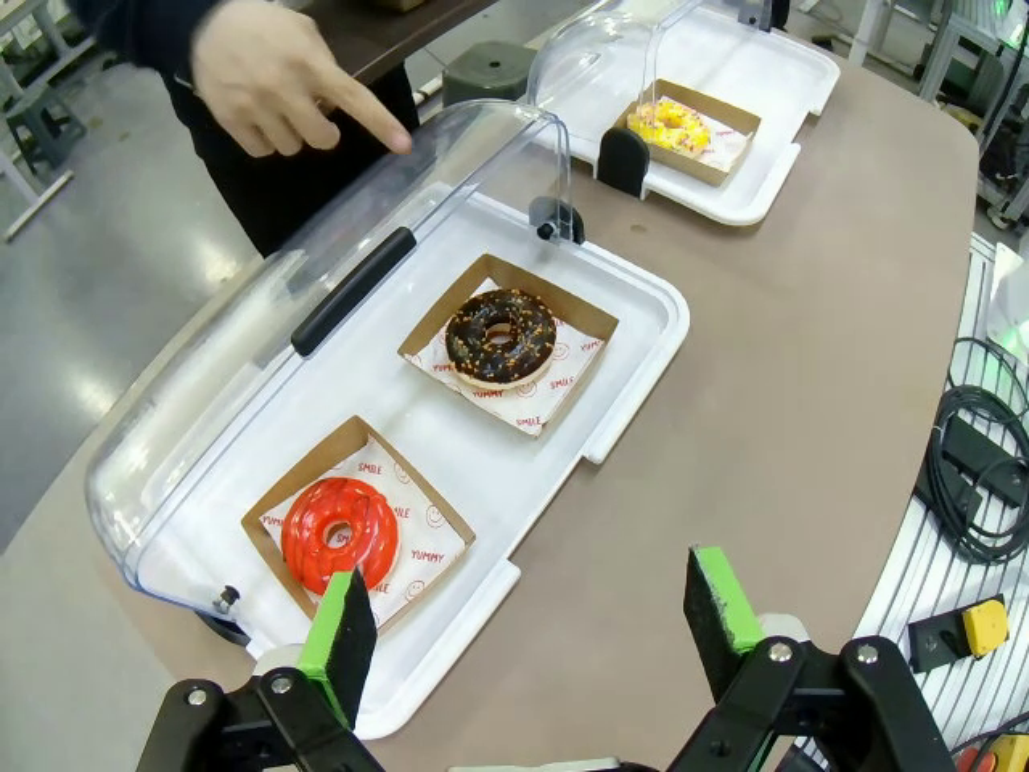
Q1. If this photo were flipped upside down, would the red donut at (333, 502) appear above the chocolate donut at (516, 317)?
a) no
b) yes
A1. b) yes

Q2. With the gripper at the image centre, which of its sides is more likely to bump the red donut at (333, 502), right or left?
a) right
b) left
A2. b) left

Q3. If the red donut at (333, 502) and the chocolate donut at (516, 317) were accidentally swapped, on which side of the chocolate donut at (516, 317) would the red donut at (333, 502) then be, left or right?
a) right
b) left
A3. a) right

Q4. If the camera had to face the cardboard box at (733, 116) squarely, which way would it rotate, left or right?
a) left
b) right
A4. b) right

Q5. If a scanner read this picture from top to bottom, which of the red donut at (333, 502) or the chocolate donut at (516, 317) would get scanned first?
a) the chocolate donut
b) the red donut
A5. a) the chocolate donut

